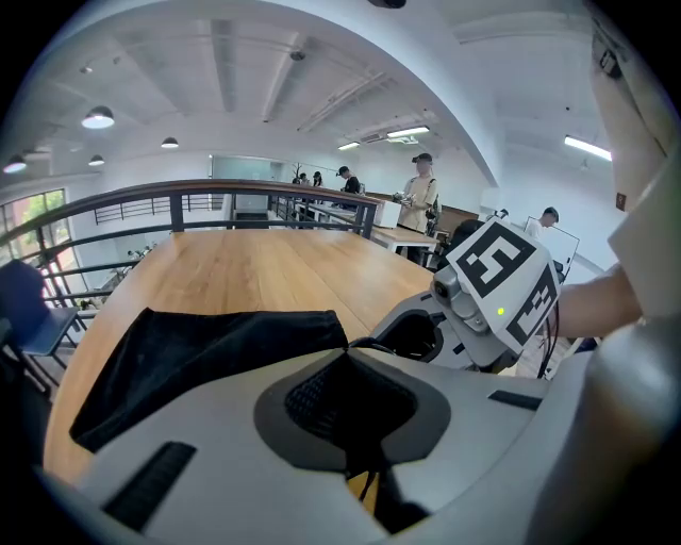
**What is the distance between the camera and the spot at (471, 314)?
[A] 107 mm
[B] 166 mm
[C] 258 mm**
A

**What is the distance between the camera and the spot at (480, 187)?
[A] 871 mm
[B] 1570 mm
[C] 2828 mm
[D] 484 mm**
C

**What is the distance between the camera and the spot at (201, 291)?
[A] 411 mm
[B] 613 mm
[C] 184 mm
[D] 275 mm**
D

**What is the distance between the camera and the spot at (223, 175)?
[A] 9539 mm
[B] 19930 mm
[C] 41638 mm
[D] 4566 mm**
D

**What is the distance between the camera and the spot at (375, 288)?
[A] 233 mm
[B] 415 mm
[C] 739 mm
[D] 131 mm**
B

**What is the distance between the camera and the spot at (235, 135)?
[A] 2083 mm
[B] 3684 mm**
B

